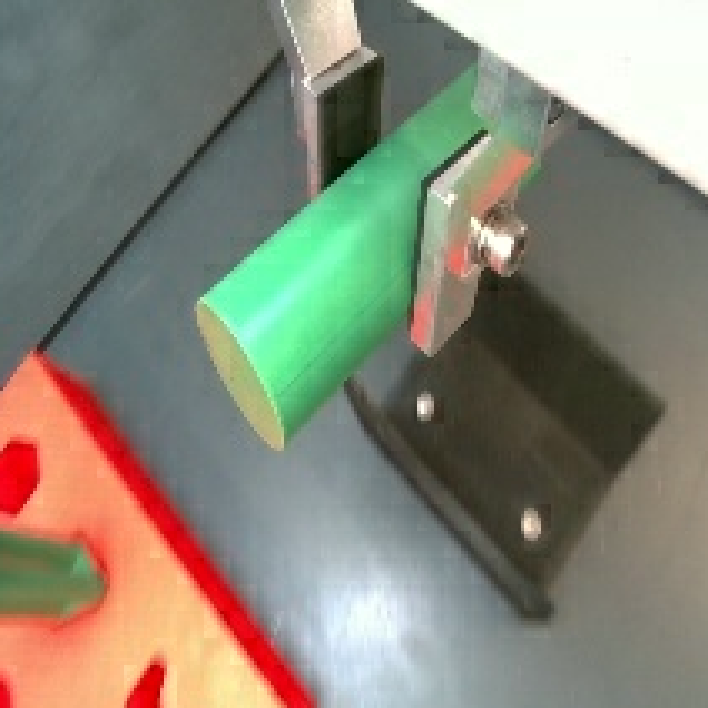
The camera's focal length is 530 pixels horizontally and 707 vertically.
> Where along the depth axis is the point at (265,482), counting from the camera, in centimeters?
32.2cm
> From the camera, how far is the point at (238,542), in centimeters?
31.5cm
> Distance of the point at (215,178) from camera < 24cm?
Nope
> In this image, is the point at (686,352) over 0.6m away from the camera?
Nope
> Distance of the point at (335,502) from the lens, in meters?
0.311m
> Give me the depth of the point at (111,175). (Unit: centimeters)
37.3cm
